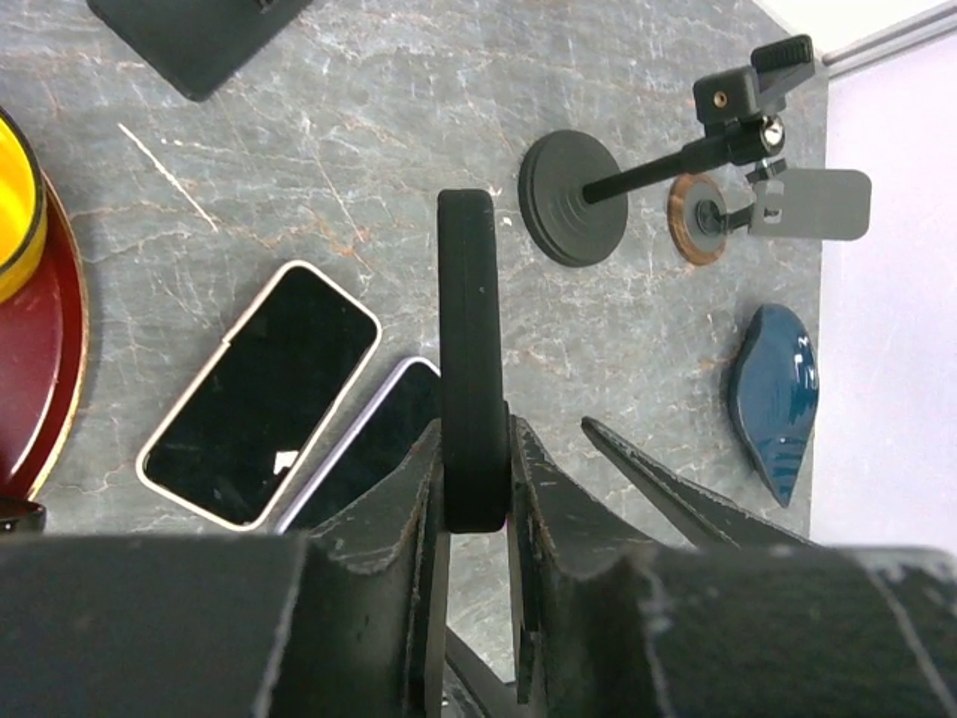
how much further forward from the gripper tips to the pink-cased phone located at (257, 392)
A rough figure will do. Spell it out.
twelve centimetres
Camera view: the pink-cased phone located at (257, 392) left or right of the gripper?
left
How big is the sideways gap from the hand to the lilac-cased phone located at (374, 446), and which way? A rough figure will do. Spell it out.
seven centimetres left
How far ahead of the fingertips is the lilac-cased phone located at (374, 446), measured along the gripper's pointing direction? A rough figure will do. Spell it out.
twelve centimetres
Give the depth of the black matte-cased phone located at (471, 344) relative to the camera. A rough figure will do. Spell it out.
eleven centimetres
